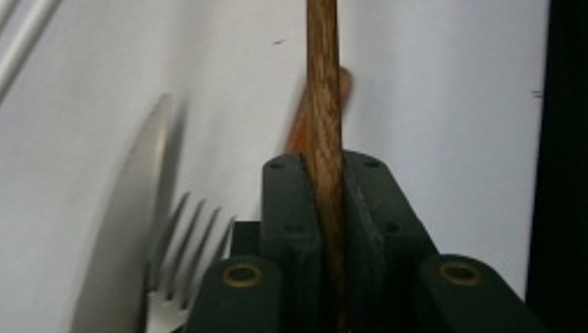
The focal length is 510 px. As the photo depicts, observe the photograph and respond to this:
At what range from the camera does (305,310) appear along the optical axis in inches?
3.02

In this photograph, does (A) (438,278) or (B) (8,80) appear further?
(B) (8,80)

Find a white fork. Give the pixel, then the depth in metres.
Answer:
(184,238), 0.172 metres

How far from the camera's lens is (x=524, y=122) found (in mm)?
184

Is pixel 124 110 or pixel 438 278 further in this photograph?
pixel 124 110

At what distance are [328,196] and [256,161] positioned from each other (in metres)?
0.085

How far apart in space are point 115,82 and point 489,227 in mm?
143

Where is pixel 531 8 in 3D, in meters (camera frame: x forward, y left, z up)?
(0.194, -0.091, 0.061)

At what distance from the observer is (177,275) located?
0.169 metres

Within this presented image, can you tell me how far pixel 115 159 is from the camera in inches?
6.99

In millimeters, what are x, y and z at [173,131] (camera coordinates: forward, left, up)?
(181, 44, 13)

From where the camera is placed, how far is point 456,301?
0.065 metres

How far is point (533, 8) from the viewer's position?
0.194 metres

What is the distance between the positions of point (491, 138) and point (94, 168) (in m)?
0.142

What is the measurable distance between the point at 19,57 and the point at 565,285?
0.230 m

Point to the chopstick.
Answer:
[321,54]

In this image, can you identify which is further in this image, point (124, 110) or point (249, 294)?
point (124, 110)

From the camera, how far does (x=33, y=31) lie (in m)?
0.186

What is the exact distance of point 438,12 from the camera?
0.193 m
